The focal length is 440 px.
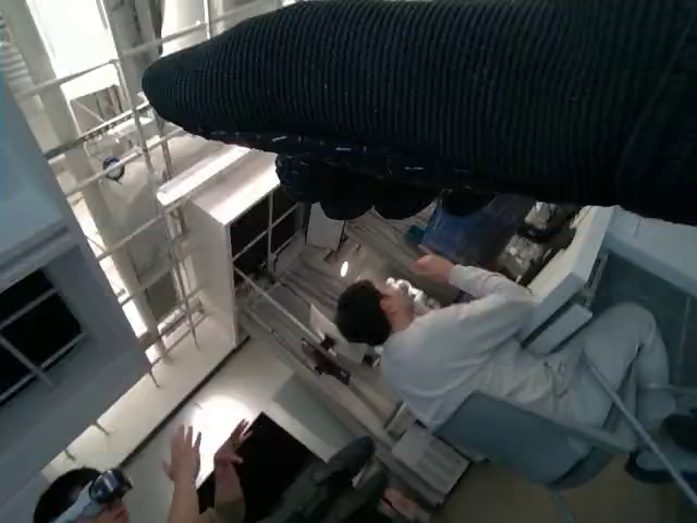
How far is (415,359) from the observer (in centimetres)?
106.9

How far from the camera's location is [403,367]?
108.9cm

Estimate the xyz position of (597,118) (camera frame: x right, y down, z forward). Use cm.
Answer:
(3.2, -1.8, 5.5)

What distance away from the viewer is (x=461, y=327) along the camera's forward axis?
1.052 meters

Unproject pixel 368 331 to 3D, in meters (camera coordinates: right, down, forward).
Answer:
(0.056, 0.189, 1.152)

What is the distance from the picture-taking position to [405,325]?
1135mm

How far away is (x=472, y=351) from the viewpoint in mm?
1043

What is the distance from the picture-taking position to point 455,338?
1.045m

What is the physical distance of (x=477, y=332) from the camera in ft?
3.433

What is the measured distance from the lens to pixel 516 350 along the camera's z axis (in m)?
1.077

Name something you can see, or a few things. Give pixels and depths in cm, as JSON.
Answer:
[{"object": "person", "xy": [457, 342], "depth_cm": 104.3}]
